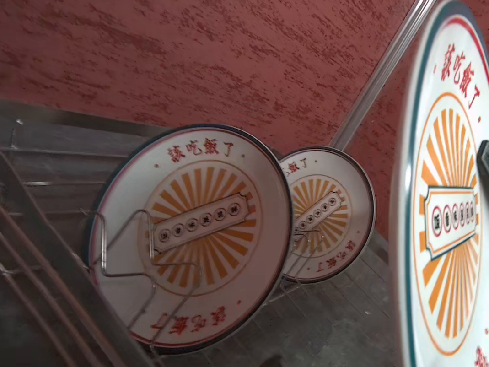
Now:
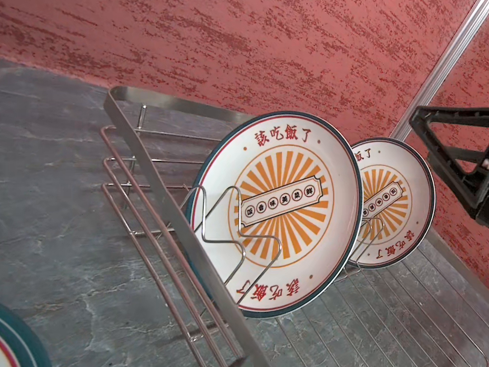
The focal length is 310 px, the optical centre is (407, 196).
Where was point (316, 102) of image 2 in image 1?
[246, 108]
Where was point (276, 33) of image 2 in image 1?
[195, 34]
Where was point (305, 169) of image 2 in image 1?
[229, 185]
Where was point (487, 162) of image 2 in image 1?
moved
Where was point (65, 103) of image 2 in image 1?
out of view
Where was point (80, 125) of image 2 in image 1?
out of view
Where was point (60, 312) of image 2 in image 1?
out of view
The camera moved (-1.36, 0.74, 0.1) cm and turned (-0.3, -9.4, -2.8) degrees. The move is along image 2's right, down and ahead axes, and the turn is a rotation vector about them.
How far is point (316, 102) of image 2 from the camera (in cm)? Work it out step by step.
Match in image 1: (246, 108)
Lens distortion: small, but non-square pixels can throw off triangulation
Depth by eye ≈ 70.0 cm
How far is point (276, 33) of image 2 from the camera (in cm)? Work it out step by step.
Match in image 1: (195, 34)
Lens distortion: small, but non-square pixels can throw off triangulation
Depth by eye ≈ 55.0 cm
